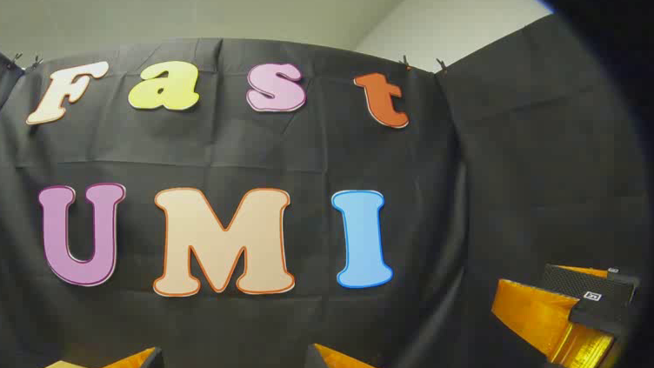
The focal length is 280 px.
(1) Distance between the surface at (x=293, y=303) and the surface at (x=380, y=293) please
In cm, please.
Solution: The surface at (x=293, y=303) and the surface at (x=380, y=293) are 24.3 cm apart.
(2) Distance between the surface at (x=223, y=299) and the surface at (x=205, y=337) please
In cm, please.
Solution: The surface at (x=223, y=299) and the surface at (x=205, y=337) are 12.9 cm apart.
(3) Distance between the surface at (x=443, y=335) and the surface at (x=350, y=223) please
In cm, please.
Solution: The surface at (x=443, y=335) and the surface at (x=350, y=223) are 47.5 cm apart.
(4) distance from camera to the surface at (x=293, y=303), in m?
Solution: The range from the camera to the surface at (x=293, y=303) is 0.635 m.
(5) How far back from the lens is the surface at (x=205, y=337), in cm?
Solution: From where the picture was taken, the surface at (x=205, y=337) is about 53.9 cm away.
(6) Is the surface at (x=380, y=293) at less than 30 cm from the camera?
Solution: No
